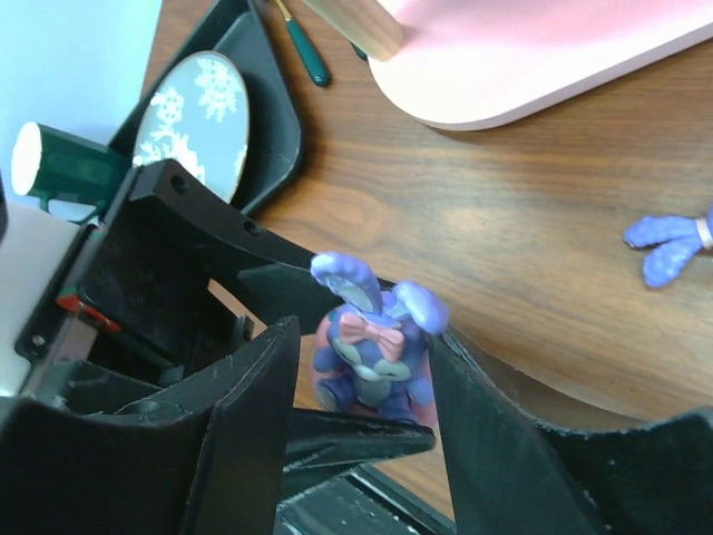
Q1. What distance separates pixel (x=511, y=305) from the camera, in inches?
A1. 10.8 in

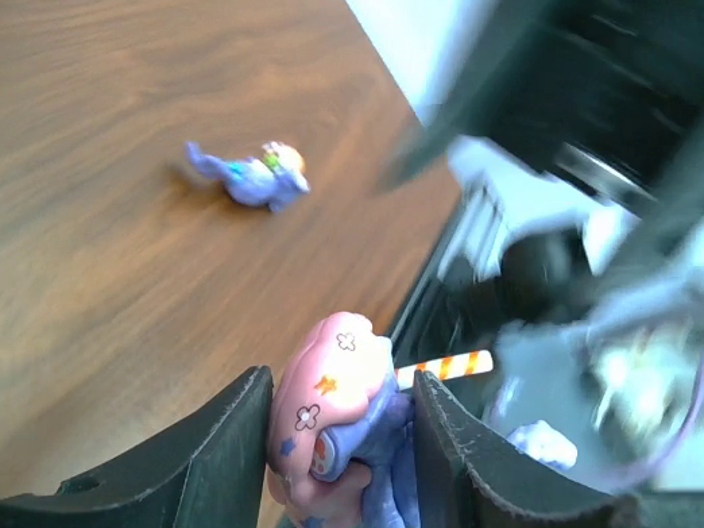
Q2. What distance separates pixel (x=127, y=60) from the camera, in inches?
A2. 14.1 in

